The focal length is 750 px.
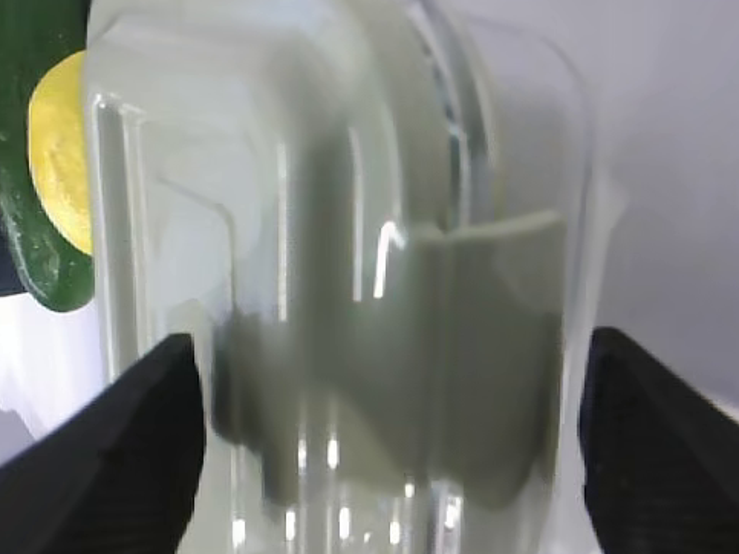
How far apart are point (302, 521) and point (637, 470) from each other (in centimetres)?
4.6

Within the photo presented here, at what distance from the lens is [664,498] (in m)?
0.088

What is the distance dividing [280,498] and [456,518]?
0.028 meters

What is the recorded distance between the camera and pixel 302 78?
0.088m

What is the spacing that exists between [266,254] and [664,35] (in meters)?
0.070

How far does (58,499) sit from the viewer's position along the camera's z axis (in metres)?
0.078

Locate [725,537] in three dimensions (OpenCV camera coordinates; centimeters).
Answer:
(3.4, 2.5, 7.3)

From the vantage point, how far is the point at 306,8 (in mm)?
87

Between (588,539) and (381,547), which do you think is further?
(588,539)

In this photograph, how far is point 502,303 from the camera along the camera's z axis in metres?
0.091

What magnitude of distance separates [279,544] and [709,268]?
7.8 cm

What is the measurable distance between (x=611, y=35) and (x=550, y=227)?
47 mm

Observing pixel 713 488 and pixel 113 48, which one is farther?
pixel 113 48

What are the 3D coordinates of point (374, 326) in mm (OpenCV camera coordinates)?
(1, 6, 91)

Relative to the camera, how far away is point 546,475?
0.112 m

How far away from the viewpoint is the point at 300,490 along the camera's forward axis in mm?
108

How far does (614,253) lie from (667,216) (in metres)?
0.012

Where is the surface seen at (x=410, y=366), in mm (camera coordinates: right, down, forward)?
(5, 11, 90)

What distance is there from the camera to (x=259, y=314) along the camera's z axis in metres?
0.107

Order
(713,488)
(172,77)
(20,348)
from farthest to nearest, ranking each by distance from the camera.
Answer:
(20,348) > (172,77) > (713,488)

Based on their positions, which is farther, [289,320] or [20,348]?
[20,348]

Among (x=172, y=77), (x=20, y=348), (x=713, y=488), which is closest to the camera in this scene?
(x=713, y=488)

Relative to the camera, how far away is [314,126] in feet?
0.288
